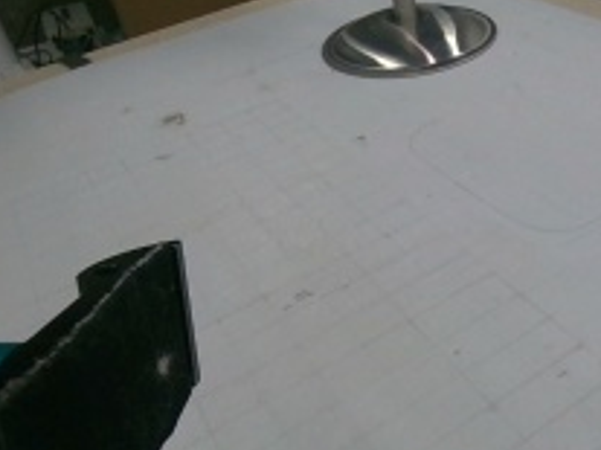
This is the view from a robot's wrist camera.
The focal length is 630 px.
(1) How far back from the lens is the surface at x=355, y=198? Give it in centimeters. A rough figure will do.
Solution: 36 cm
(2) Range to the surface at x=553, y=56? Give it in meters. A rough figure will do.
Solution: 0.46 m
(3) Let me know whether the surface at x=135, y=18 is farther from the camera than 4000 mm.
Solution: no
